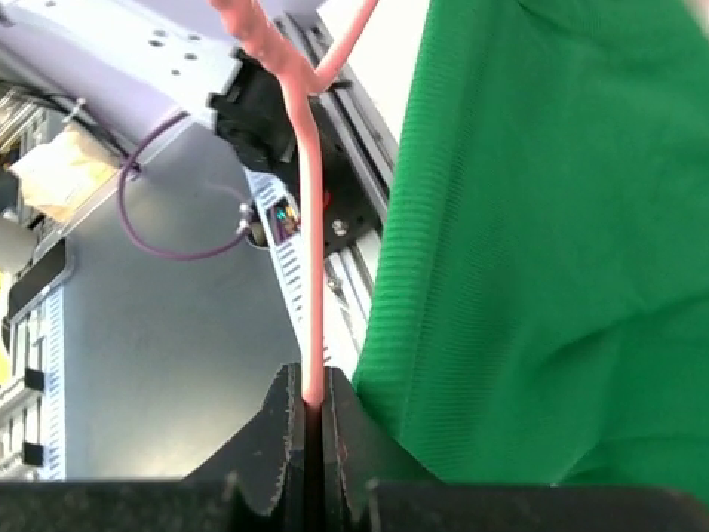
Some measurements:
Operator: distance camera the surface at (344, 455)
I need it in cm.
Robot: About 8.5 centimetres
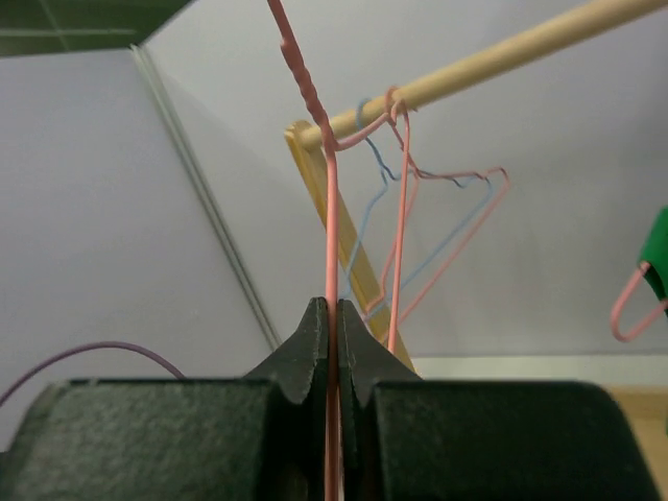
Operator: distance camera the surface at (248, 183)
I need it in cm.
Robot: About 100.7 centimetres
